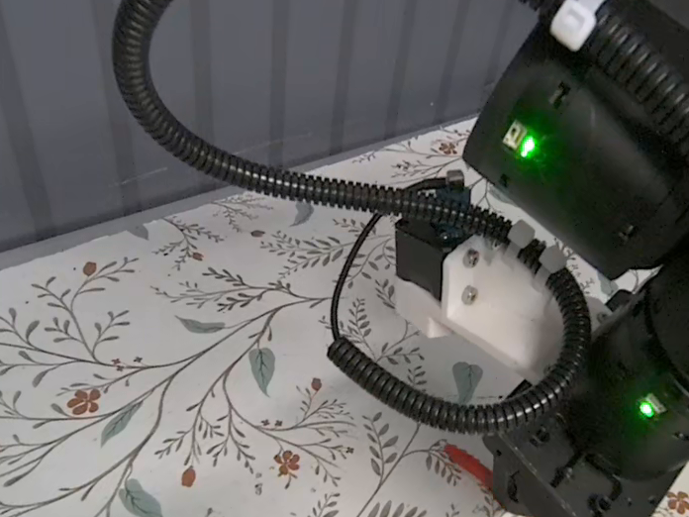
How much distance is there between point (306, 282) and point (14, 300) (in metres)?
0.16

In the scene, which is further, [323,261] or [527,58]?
[323,261]

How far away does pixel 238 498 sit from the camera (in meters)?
0.31

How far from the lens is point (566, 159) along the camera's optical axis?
0.17 metres

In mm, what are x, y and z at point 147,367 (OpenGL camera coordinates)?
(-103, -57, -365)

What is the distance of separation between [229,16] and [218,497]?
0.927 ft

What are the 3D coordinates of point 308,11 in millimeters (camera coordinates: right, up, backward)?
(-21, 151, -482)

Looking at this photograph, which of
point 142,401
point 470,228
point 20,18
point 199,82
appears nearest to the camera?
point 470,228

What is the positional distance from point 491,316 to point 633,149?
107 mm

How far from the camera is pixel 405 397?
0.22 metres

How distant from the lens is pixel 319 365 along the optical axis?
0.38 m

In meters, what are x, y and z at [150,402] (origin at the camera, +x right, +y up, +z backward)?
(-0.098, -0.072, -0.349)

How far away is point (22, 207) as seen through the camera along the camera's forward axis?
1.454 ft

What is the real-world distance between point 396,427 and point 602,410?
15.6 centimetres

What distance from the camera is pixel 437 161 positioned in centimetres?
54.7

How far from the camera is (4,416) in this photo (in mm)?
334

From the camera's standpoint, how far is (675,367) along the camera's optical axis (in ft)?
0.61

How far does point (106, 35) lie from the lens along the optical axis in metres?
0.41

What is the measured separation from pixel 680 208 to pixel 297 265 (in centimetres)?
29.6

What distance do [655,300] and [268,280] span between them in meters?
0.27

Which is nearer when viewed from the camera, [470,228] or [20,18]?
[470,228]

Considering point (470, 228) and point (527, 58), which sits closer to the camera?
point (527, 58)

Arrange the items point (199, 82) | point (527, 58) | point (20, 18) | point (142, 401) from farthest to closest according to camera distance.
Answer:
1. point (199, 82)
2. point (20, 18)
3. point (142, 401)
4. point (527, 58)
